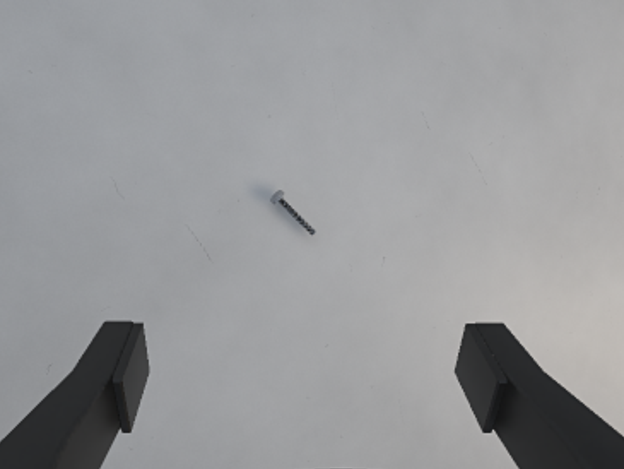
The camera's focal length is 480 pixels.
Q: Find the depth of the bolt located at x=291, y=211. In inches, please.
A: The depth is 8.7 inches.
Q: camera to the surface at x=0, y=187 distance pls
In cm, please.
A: Roughly 17.6 centimeters from the viewpoint.
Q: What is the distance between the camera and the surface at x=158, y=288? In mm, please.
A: The depth is 203 millimeters.
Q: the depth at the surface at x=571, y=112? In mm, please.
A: Somewhere near 300 millimeters.
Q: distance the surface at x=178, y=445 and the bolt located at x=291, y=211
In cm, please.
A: I'd say 11.5 centimeters.
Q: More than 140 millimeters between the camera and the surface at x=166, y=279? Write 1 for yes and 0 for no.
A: 1
